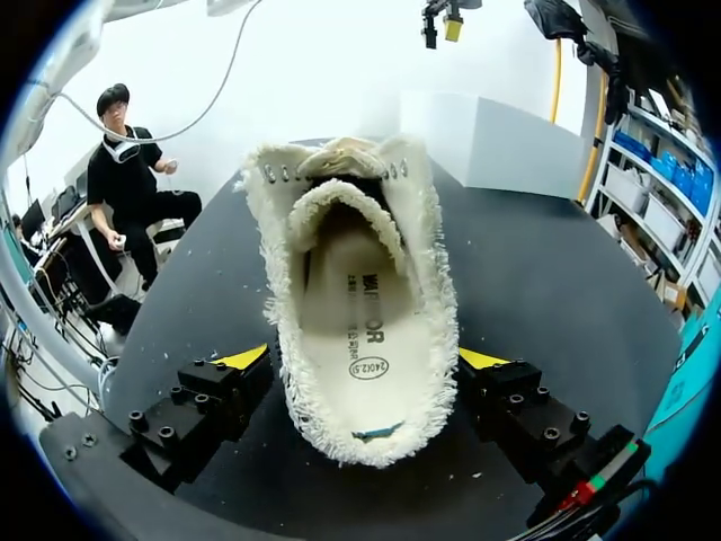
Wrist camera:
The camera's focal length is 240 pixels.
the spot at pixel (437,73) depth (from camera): 41.2in
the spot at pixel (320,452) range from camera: 3.5in
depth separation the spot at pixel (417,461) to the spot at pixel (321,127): 47.3in
